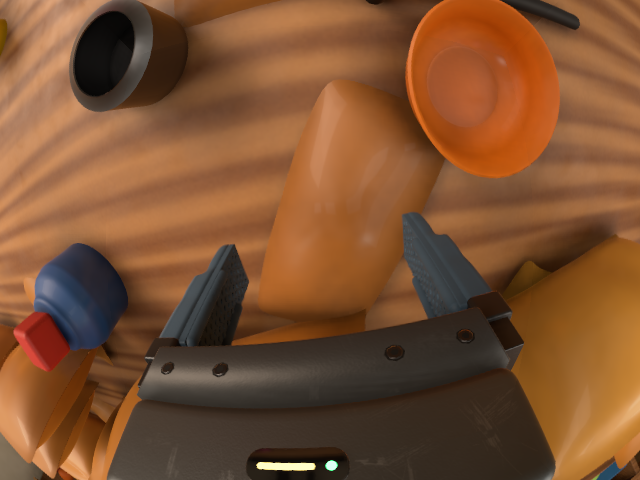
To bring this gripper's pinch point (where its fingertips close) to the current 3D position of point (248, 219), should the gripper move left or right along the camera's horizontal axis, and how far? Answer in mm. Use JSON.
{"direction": "left", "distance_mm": 59}

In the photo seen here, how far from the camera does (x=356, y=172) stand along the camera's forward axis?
0.18 meters

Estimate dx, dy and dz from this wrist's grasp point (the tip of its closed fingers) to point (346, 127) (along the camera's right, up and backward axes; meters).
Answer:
(0.017, 0.081, -0.017)

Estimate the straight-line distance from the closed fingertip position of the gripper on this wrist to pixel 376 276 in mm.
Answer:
83

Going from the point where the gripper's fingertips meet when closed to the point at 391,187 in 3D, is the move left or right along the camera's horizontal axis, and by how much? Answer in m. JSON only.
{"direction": "right", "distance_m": 0.050}

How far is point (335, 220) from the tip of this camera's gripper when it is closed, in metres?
0.04

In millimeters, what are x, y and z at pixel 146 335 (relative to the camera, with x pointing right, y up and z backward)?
(-228, -125, -292)

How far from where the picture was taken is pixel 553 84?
0.381 ft

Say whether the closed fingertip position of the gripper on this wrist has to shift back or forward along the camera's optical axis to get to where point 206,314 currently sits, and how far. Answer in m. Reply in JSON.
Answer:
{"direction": "back", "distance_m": 0.053}

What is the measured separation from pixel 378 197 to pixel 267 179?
84 millimetres

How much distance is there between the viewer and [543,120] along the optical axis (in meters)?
0.14

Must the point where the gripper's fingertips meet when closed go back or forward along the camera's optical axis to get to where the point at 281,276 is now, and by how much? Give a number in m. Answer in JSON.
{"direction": "forward", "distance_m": 0.070}

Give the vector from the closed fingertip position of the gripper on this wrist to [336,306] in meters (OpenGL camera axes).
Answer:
(0.014, -0.052, -0.077)

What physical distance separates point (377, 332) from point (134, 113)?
23.5 centimetres

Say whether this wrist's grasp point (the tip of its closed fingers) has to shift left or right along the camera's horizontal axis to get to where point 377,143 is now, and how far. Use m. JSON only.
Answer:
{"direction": "right", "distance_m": 0.038}

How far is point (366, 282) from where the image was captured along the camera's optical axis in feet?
0.72

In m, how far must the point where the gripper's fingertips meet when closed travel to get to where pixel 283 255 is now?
0.07

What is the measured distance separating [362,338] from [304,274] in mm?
152

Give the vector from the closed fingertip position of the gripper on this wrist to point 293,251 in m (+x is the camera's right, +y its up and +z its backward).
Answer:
(-0.021, -0.003, -0.057)

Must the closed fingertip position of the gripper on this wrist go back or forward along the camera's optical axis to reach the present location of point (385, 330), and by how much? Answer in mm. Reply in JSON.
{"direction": "back", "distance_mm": 90}
